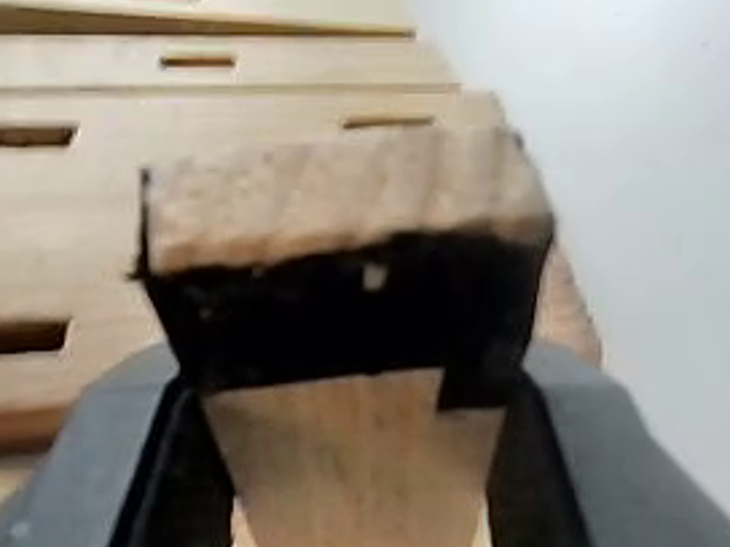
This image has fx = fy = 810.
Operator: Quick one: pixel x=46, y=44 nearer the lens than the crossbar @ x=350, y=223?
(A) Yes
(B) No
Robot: B
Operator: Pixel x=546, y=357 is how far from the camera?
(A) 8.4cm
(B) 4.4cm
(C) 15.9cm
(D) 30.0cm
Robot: A
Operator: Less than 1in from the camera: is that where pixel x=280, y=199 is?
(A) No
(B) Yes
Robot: A
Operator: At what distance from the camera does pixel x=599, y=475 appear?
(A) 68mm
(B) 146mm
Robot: A
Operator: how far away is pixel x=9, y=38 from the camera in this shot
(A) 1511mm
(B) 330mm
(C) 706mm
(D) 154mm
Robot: B
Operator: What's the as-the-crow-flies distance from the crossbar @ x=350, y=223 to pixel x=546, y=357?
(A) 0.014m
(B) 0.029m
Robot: B
